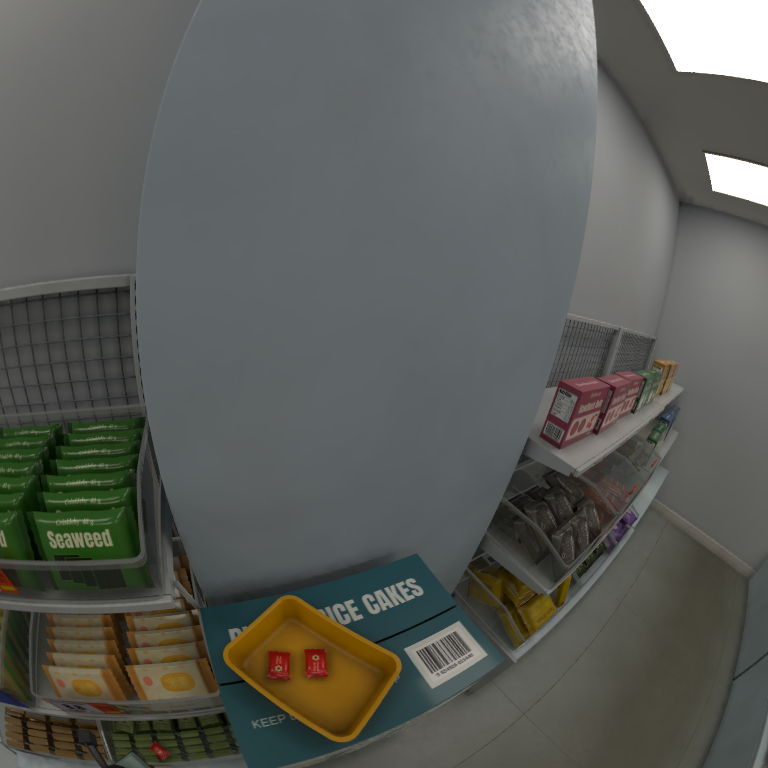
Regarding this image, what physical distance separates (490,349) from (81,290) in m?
0.747

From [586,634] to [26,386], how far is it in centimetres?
233.8

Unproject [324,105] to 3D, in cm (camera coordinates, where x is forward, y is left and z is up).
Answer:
(25.2, 6.3, 29.3)

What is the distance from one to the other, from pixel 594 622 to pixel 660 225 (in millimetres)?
2583

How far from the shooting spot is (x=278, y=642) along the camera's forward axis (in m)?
0.370

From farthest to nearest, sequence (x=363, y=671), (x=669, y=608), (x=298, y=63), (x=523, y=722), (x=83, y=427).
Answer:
(x=669, y=608)
(x=523, y=722)
(x=83, y=427)
(x=363, y=671)
(x=298, y=63)

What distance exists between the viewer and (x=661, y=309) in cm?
206.9

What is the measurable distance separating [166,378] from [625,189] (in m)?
1.927

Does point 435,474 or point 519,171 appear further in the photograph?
point 435,474

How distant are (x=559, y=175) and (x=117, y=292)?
0.816 metres

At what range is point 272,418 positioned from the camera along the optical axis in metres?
0.379

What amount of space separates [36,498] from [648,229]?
2.684 metres

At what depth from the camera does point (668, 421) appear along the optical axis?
61.82 inches

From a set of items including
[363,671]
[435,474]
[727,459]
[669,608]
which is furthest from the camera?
[727,459]

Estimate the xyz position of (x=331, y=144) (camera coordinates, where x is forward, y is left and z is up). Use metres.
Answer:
(0.278, 0.055, 0.253)

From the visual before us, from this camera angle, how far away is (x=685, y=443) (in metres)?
1.927

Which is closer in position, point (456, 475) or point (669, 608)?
point (456, 475)

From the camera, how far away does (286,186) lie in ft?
0.913

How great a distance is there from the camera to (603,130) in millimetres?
886

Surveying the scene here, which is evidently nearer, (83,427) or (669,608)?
(83,427)

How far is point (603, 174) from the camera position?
985 mm

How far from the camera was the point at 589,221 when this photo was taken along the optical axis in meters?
1.039

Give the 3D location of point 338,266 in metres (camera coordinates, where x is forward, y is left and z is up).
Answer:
(0.345, 0.050, 0.130)
